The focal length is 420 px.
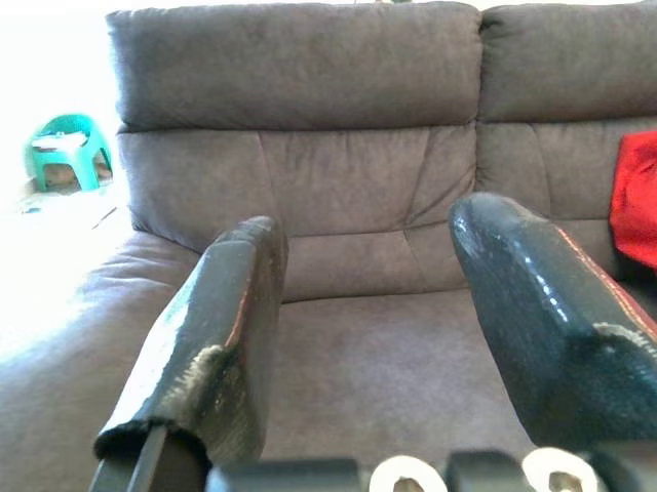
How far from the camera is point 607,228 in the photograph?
775 millimetres

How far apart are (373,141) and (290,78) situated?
0.597 feet

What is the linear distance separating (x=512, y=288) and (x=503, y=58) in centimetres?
80.1

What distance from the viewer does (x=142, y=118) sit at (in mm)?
718

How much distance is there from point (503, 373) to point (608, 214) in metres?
0.865

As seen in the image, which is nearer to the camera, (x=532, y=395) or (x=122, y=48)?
(x=532, y=395)

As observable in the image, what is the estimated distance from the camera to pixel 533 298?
0.063 meters

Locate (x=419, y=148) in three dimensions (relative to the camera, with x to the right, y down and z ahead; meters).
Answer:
(0.174, -0.158, 0.762)

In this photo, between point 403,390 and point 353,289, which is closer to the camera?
point 403,390

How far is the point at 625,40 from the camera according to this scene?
0.727m

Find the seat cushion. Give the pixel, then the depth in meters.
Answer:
(390, 359), 0.591 meters

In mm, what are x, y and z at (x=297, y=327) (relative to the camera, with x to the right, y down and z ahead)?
(-46, 154, 680)

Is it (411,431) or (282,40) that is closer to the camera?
(411,431)

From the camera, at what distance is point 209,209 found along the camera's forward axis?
0.714 metres

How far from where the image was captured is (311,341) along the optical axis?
642 millimetres

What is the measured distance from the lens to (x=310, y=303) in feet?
2.449

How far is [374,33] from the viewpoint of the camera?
697 millimetres

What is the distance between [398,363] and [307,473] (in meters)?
0.564
